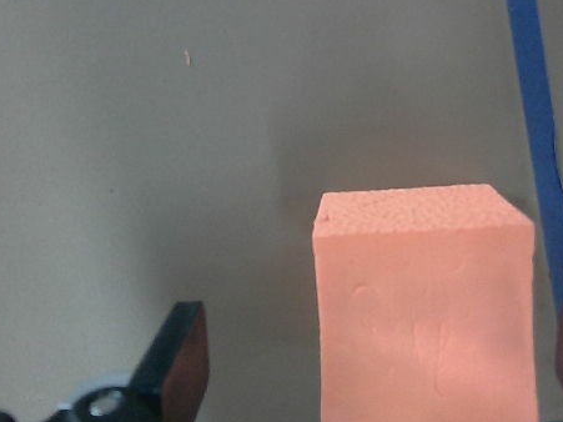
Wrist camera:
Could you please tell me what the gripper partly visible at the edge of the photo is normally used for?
Grasping and holding objects
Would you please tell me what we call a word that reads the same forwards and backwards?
A palindrome
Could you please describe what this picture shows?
A pinkish-orange block stands on a plain grey surface beside a blue strip, with part of a dark gripper at the lower left.
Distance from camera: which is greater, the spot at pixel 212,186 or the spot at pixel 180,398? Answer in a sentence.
Checking the spot at pixel 212,186 against the spot at pixel 180,398, the farther from the camera turns out to be the spot at pixel 212,186.
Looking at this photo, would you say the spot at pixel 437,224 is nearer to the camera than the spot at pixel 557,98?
yep
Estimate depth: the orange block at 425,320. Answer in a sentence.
In camera coordinates, the orange block at 425,320 has a depth of 6.1 inches.
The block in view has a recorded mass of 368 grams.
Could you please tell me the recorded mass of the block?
368 grams
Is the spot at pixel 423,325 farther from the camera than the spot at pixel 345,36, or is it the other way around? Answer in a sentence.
Between the spot at pixel 345,36 and the spot at pixel 423,325, the one that lies farther from the camera is the spot at pixel 345,36.
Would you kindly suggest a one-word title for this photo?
Block
